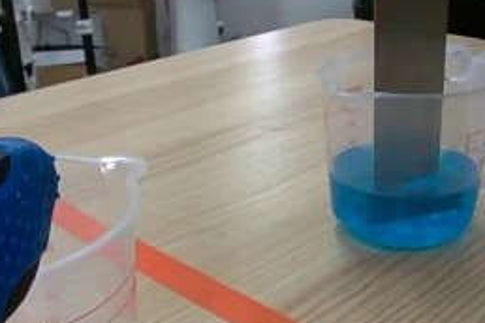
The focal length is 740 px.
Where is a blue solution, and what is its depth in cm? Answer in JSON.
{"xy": [423, 213], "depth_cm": 36.1}
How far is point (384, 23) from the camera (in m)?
0.353
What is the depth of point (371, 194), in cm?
35.8
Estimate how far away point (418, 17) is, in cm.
35.0
